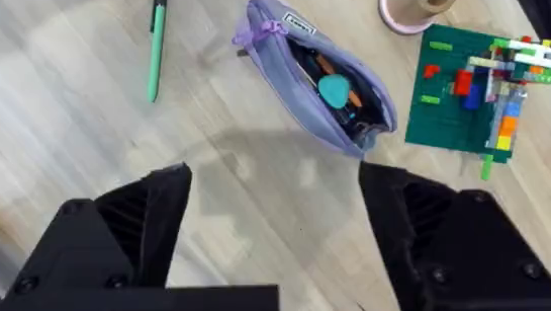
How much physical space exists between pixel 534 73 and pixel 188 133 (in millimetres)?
402

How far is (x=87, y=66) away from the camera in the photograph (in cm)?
43.6

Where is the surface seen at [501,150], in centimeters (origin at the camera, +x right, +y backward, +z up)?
(27.1, -44.5, 0.6)

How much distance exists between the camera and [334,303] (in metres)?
0.511

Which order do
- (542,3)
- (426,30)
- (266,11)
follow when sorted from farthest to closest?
(542,3) → (426,30) → (266,11)

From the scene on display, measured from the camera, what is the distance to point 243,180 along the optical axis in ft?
1.563

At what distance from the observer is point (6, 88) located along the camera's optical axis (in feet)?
1.400

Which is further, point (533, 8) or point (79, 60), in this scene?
point (533, 8)

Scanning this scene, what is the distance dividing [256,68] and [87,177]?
24.7 cm

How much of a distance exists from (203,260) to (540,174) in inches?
19.20

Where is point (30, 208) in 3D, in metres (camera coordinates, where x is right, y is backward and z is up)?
(-0.295, -0.445, -0.063)

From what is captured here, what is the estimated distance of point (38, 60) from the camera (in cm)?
42.8

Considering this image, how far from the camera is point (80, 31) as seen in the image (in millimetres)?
431

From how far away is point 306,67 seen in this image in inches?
17.35

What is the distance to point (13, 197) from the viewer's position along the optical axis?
0.441m

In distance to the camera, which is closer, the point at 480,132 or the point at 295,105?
the point at 295,105

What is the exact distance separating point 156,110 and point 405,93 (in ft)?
1.065
